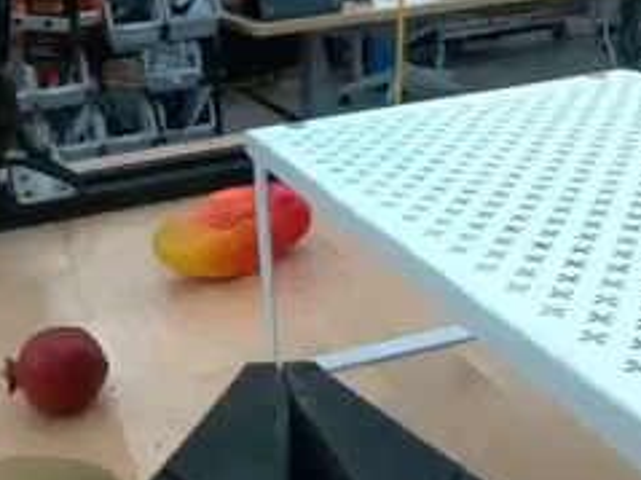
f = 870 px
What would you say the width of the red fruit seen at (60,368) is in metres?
0.046
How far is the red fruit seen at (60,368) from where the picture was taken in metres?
0.451
